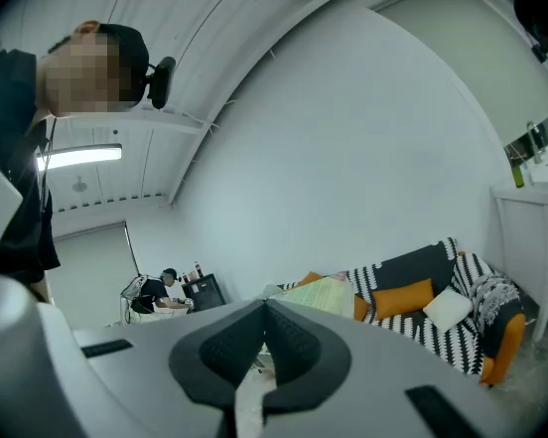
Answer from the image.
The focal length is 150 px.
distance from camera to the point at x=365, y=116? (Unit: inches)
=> 27.0 in
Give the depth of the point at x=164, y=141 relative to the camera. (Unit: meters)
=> 1.930 m
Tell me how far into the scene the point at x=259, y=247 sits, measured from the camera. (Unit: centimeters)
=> 141.4 cm
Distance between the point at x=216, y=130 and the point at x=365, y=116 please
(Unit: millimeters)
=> 1436 mm
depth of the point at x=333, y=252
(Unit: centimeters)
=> 100.0 cm
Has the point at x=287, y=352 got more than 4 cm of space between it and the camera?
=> yes
